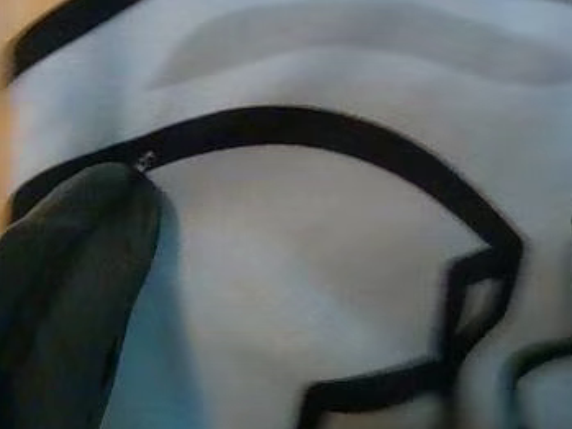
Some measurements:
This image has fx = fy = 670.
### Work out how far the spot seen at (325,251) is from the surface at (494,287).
2.7 cm

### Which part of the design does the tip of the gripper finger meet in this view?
A thick, curved black line

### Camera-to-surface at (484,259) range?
10.5 cm

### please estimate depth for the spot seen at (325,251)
10.4 cm

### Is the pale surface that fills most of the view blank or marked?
Marked with a design

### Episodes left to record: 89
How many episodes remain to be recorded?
89 episodes

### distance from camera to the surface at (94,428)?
8.2 cm

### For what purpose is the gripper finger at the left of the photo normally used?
It is normally used for grasping and holding objects.

